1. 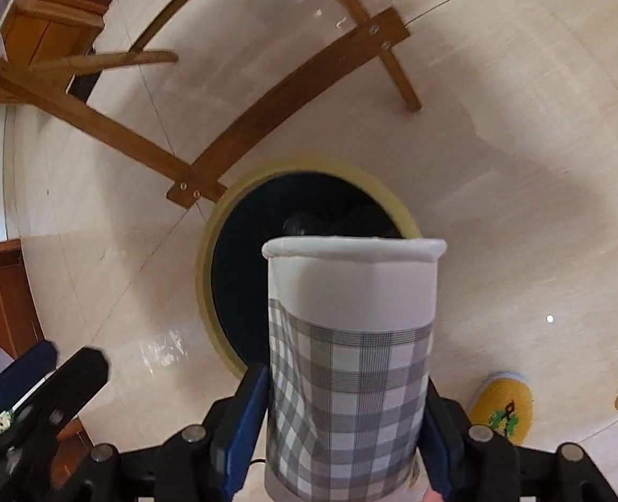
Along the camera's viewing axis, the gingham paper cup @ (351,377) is 71 millimetres out.
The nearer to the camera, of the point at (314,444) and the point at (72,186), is the point at (314,444).
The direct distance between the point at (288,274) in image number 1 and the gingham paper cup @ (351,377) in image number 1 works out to 30 millimetres.
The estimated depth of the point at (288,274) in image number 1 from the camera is 83 millimetres.
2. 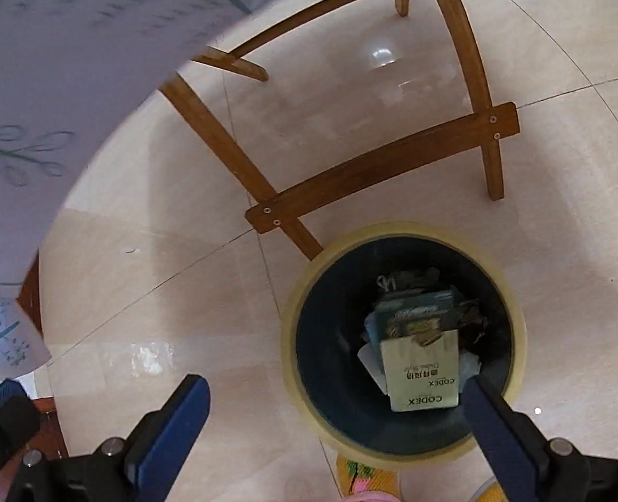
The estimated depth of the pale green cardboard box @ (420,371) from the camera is 343 millimetres.
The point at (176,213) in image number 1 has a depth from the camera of 696 millimetres.
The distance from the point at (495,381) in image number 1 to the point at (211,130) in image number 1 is 697 millimetres.
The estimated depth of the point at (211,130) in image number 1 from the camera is 627 millimetres.
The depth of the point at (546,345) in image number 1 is 379 millimetres.
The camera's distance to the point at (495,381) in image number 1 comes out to 409 millimetres.
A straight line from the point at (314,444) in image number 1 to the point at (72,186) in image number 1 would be 1319 millimetres long.
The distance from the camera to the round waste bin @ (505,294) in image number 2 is 242 millimetres.
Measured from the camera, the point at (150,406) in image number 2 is 770 millimetres away.
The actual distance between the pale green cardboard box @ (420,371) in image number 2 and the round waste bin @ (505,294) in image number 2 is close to 151 millimetres.
